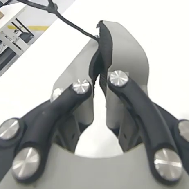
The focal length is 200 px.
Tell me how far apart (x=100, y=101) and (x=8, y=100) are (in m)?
0.269

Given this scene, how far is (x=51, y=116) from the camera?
0.079 meters

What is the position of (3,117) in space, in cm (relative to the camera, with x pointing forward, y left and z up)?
(43.0, 18.7, -4.2)

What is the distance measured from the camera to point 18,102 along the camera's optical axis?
432 millimetres

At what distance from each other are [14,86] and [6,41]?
1.221 meters

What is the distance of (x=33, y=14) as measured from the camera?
282.6cm

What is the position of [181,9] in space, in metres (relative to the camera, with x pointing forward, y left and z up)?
(0.296, -0.157, 0.148)

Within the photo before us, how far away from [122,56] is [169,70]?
181 mm

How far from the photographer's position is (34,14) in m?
2.832

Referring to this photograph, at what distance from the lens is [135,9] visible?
37.1 centimetres

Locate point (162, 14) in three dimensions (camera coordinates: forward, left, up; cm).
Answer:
(31.5, -13.0, 14.6)

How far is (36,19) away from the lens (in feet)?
8.772

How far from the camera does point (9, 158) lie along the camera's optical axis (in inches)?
2.87

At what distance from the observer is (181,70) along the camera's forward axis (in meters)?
0.244

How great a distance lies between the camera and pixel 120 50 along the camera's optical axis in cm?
9.8
